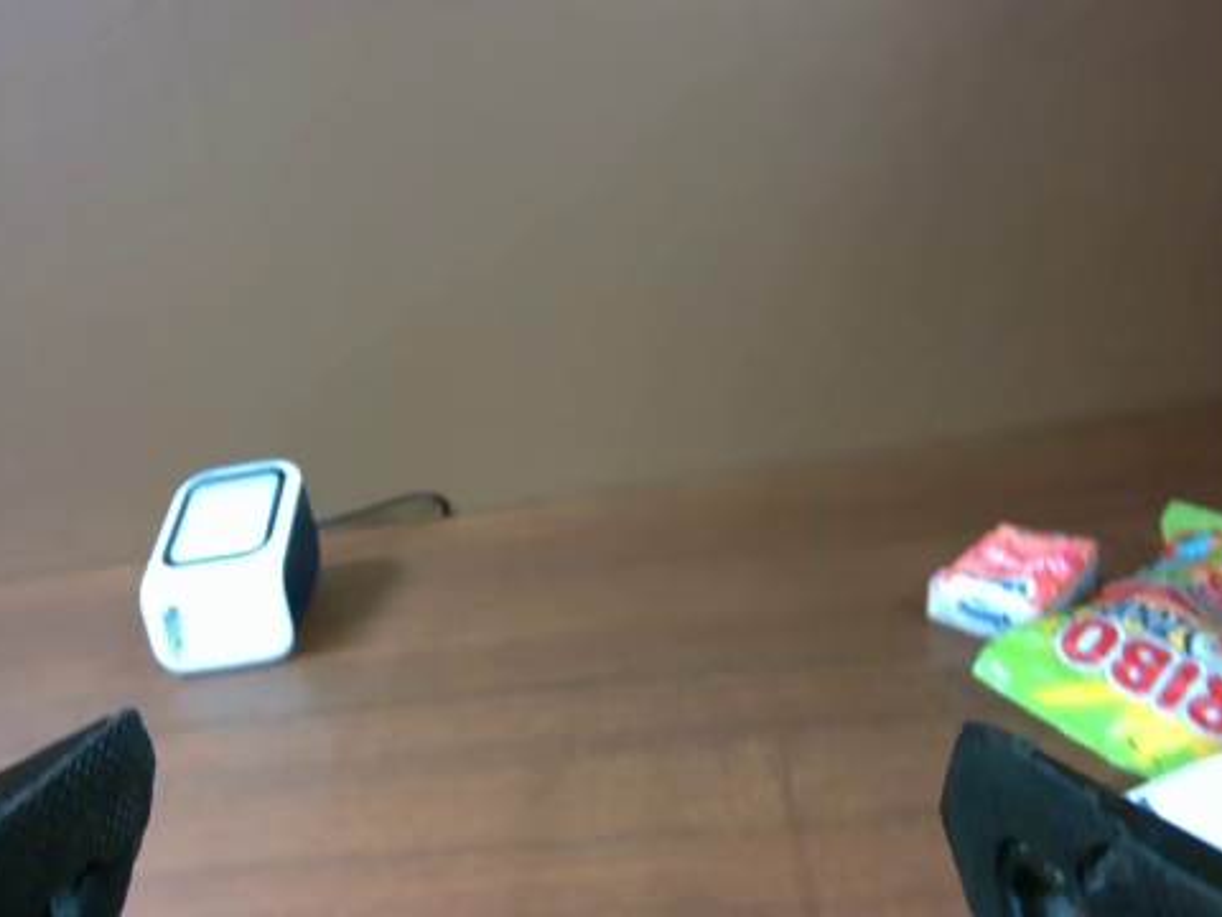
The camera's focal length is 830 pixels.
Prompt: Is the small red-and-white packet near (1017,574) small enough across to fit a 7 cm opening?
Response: nope

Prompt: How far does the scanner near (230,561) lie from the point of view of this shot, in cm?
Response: Close to 49.6 cm.

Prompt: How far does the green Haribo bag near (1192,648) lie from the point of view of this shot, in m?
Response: It's roughly 0.335 m from the lens.

